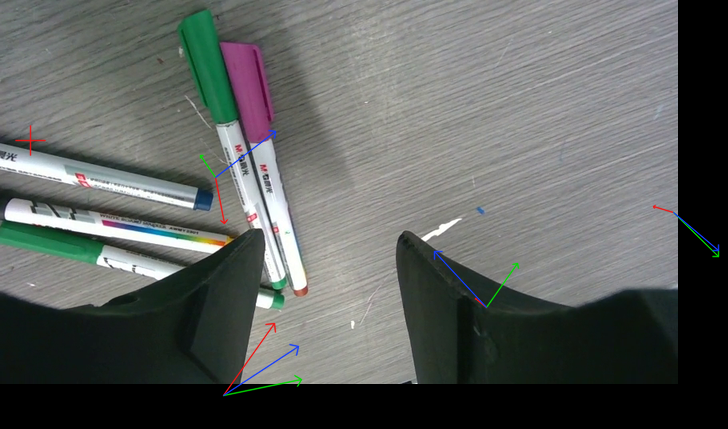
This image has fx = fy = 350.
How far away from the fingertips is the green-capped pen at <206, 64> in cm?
about 8.5 cm
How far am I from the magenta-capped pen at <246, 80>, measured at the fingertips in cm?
about 7.3 cm
